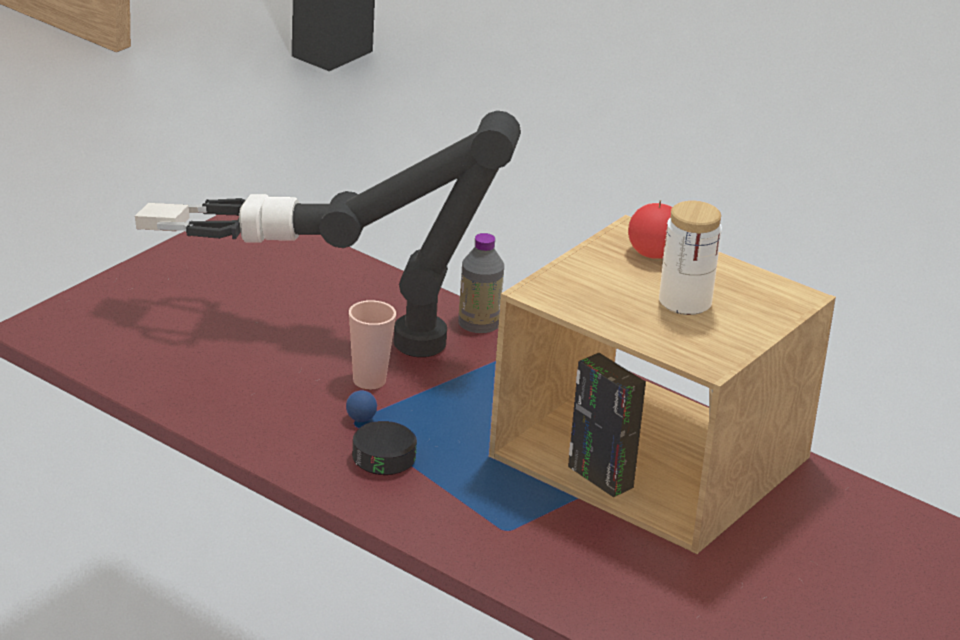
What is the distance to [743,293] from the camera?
2.954 meters

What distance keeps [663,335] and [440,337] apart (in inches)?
19.15

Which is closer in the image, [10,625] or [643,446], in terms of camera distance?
[643,446]

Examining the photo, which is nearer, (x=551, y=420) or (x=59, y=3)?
(x=551, y=420)

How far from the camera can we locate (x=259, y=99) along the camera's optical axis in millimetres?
5729

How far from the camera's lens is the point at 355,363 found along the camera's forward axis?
3155mm

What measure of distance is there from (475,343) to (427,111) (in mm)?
2504

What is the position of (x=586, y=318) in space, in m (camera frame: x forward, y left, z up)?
(2.874, -0.135, 0.002)

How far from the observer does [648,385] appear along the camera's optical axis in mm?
3205

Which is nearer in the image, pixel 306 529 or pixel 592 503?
pixel 592 503

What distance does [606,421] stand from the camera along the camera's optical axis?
292.6 cm

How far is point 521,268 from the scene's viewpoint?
199.50 inches

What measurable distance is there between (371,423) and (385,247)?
2.103 metres

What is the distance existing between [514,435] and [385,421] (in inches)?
6.94

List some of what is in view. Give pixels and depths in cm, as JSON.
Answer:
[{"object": "can", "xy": [384, 448], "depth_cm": 298.2}, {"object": "ball", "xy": [361, 406], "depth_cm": 306.9}]

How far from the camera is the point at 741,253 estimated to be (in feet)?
17.028

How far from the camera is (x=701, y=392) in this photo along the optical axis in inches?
183.80

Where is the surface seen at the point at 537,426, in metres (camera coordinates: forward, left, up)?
(3.098, -0.079, -0.145)
